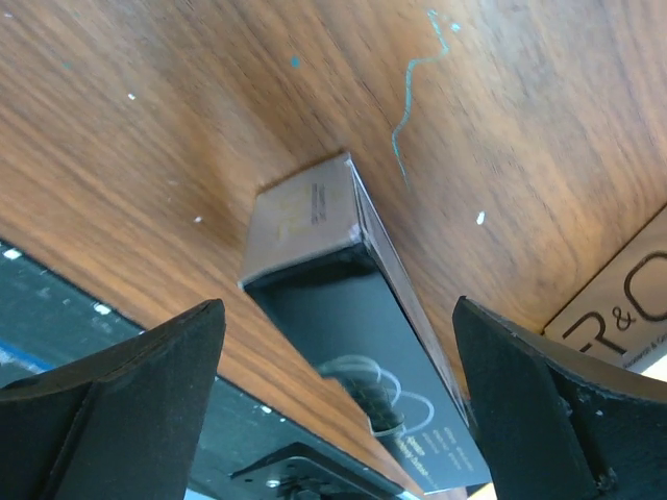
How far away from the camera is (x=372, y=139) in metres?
0.140

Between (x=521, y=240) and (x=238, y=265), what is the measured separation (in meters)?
0.120

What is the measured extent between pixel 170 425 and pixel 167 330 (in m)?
0.024

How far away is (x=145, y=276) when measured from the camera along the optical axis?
17.9cm

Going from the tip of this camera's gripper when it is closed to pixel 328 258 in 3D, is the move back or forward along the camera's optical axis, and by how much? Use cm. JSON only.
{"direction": "back", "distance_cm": 3.9}

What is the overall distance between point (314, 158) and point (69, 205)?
95mm

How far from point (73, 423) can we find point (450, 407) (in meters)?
0.135

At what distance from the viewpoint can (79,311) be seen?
0.620 feet

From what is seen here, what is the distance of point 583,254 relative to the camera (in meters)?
0.177

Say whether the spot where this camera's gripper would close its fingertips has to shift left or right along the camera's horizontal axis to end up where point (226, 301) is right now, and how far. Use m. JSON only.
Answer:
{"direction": "left", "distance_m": 0.052}

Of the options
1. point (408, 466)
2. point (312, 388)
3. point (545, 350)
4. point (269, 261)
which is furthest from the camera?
point (312, 388)

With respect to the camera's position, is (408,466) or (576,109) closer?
(576,109)

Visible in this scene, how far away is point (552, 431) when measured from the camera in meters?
0.078

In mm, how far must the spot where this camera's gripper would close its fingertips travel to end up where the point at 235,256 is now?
53

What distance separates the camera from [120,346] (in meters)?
0.098

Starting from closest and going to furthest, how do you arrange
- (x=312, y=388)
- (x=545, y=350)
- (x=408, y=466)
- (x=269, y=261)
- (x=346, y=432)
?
(x=545, y=350) → (x=269, y=261) → (x=408, y=466) → (x=312, y=388) → (x=346, y=432)

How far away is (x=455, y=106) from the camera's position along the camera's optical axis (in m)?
0.133

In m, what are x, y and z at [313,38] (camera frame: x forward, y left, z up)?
(0.119, 0.008, 0.064)

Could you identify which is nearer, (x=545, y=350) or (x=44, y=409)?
(x=44, y=409)

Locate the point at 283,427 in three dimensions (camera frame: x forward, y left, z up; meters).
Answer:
(0.268, 0.038, -0.112)

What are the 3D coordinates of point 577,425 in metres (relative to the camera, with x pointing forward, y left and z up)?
(0.069, -0.040, -0.029)

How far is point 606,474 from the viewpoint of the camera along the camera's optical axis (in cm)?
6.5

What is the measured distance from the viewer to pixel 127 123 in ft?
0.439

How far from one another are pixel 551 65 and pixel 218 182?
0.117 meters

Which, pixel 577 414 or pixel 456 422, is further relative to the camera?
pixel 456 422

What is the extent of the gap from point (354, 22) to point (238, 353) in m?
0.166

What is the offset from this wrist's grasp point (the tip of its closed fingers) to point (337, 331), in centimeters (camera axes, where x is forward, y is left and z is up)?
(-2.1, 0.0, -0.6)
